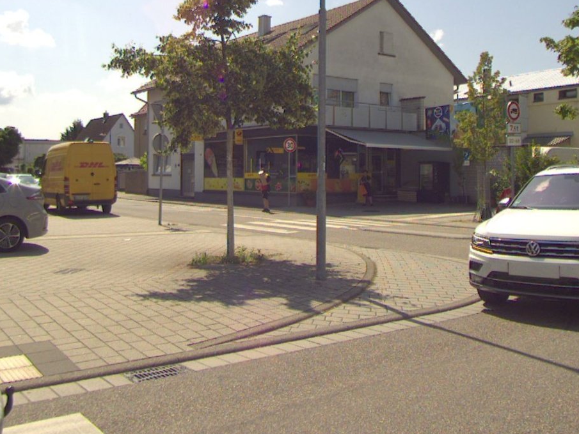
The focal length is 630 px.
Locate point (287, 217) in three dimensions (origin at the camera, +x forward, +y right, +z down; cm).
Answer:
(1985, -10, 1)

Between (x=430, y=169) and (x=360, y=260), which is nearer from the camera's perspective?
(x=360, y=260)

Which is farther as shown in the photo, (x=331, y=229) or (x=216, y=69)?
(x=331, y=229)

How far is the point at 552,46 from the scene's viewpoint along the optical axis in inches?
914

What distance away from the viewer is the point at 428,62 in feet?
113

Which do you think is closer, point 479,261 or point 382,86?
point 479,261

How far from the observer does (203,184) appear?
114 feet

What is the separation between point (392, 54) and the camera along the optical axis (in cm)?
3267

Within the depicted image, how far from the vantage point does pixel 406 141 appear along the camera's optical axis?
1100 inches

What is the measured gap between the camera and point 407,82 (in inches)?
1318

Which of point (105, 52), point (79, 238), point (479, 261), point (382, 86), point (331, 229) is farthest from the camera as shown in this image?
point (382, 86)

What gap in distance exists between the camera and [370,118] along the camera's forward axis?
30.0m

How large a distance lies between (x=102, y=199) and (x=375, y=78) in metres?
15.9

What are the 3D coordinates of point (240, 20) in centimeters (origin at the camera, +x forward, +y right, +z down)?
(1052, -83, -322)

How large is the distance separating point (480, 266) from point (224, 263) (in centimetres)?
380

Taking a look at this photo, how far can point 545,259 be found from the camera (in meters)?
7.05

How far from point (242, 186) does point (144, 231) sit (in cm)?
1689

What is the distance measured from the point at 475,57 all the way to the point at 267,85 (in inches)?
528

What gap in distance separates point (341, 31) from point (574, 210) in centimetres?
2444

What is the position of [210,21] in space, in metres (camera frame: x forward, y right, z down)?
(10.54, -1.37, -3.23)

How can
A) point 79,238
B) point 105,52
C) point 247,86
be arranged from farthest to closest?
point 79,238, point 247,86, point 105,52

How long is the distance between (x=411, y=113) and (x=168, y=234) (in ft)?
67.5

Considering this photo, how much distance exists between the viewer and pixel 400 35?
32962 millimetres
